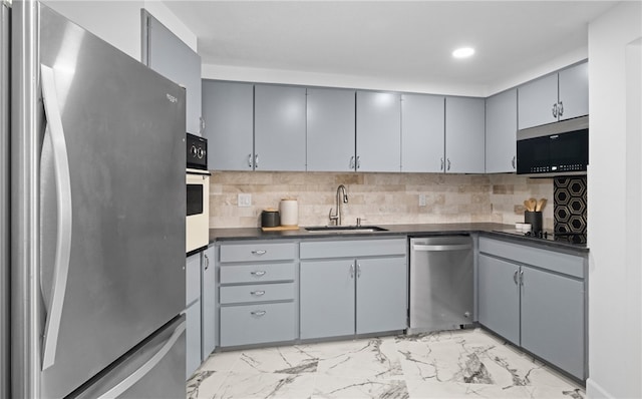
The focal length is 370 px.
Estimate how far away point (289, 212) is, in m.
3.49
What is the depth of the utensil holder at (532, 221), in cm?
312.5
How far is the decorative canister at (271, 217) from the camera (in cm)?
341.0
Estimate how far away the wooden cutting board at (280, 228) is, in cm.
340.6
